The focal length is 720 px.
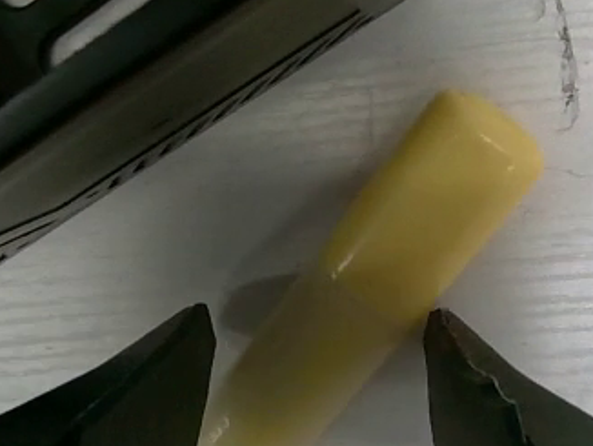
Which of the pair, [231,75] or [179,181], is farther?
[179,181]

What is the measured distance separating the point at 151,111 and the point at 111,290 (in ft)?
0.272

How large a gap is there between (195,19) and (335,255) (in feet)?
0.263

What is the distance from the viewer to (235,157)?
5.77 inches

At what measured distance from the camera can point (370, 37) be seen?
0.447 feet

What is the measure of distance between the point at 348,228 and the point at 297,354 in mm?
28

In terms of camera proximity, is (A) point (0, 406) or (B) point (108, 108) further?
(A) point (0, 406)

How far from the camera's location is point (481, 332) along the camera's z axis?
5.75 inches

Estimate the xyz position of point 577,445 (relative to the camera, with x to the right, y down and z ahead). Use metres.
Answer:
(0.032, 0.025, 0.078)

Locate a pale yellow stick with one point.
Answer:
(366, 293)

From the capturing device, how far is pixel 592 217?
0.137m

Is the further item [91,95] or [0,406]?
[0,406]

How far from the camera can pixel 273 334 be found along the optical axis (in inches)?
5.63

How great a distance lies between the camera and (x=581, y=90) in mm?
132

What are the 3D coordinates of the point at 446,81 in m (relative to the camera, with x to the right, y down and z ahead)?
(0.029, -0.027, 0.136)

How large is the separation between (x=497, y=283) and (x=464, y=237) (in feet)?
0.073

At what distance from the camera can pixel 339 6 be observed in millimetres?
91

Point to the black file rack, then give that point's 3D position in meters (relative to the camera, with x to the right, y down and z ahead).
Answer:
[39,20], at (-0.050, -0.039, 0.144)

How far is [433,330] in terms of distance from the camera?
132mm
